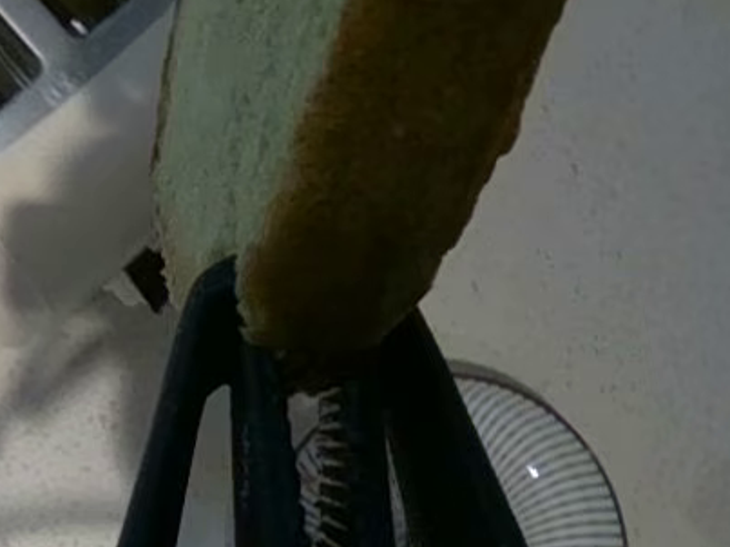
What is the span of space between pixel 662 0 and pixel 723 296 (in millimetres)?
153

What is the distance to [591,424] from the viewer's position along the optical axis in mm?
591

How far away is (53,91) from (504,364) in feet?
0.979

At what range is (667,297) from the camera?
61.7cm

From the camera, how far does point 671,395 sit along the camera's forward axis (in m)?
0.611

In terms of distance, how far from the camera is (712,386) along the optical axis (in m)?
0.621

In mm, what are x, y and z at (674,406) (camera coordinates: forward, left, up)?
(611, -151, -67)

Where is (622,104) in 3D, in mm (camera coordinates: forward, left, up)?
(620, -125, 83)

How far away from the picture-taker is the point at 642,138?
62.2 centimetres

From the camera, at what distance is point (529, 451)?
0.555m

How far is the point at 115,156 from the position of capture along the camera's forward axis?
1.128ft

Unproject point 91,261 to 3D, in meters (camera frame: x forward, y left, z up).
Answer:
(0.348, 0.083, 0.004)

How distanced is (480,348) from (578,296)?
6.0 cm

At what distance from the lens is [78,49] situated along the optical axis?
13.58 inches

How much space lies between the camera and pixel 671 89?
632mm
